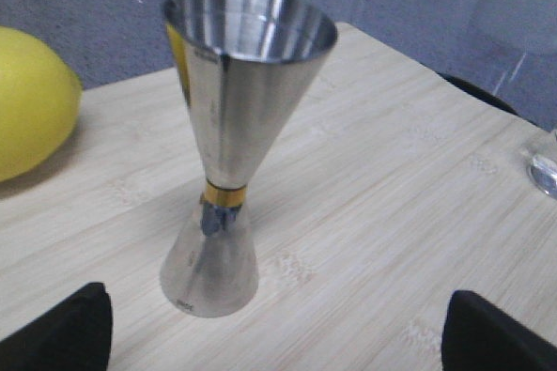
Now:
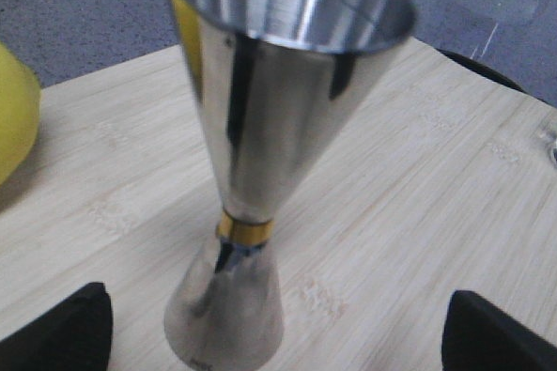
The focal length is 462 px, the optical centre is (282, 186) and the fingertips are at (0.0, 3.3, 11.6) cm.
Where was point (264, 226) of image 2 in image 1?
[238, 191]
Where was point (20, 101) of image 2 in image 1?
[63, 97]
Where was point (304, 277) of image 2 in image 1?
[282, 250]
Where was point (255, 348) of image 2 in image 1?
[230, 296]
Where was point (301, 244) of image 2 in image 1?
[285, 225]
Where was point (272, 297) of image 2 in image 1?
[246, 255]
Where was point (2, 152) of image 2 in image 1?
[46, 135]
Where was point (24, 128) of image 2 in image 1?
[65, 118]
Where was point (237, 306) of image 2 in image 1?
[214, 256]
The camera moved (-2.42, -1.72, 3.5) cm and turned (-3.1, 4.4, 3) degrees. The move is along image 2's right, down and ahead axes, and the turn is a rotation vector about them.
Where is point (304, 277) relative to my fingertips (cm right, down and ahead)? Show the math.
Match in image 1: (282, 250)
Lens distortion: small
Corrected for the turn = (282, 250) rotated by (3.1, -4.4, -3) degrees = (249, 226)
Shift in x = 249 - 304 = -55 px
Pixels from centre = 249 - 282 = -33 px
Depth = (focal length · move right - pixels from centre · move ahead) / shift = (462 · (-2.42) - (-33) · 3.5) / (-55) = (-1118.04 - (-115.5)) / (-55) = -1002.54 / (-55) = 18.2 cm
Right of the camera = (x - centre x) · depth / focal length = (304 - 282) · 18.2 / 462 = 0.9 cm
Down from the camera = (y - centre y) · depth / focal length = (277 - 186) · 18.2 / 462 = 3.6 cm
From the fingertips = (right, down, depth) - fingertips = (0.9, 3.6, 18.2) - (0.0, 3.3, 11.6) = (0.9, 0.3, 6.6) cm
If I closed now, would that point be between the fingertips? no
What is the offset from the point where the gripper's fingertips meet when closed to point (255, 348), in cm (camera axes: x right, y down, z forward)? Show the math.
Match in image 1: (230, 296)
Lens distortion: small
Corrected for the turn = (230, 296) rotated by (3.1, -4.4, -3) degrees = (200, 274)
Shift in y = 274 - 348 = -74 px
Pixels from centre = 274 - 186 = 88 px
Depth = (focal length · move down - pixels from centre · move ahead) / shift = (462 · (-1.72) - 88 · 3.5) / (-74) = (-794.64 - 308) / (-74) = -1102.64 / (-74) = 14.9 cm
Right of the camera = (x - centre x) · depth / focal length = (255 - 282) · 14.9 / 462 = -0.9 cm
Down from the camera = (y - centre y) · depth / focal length = (348 - 186) · 14.9 / 462 = 5.2 cm
From the fingertips = (right, down, depth) - fingertips = (-0.9, 5.2, 14.9) - (0.0, 3.3, 11.6) = (-0.9, 1.9, 3.3) cm
If I closed now, would that point be between the fingertips? no
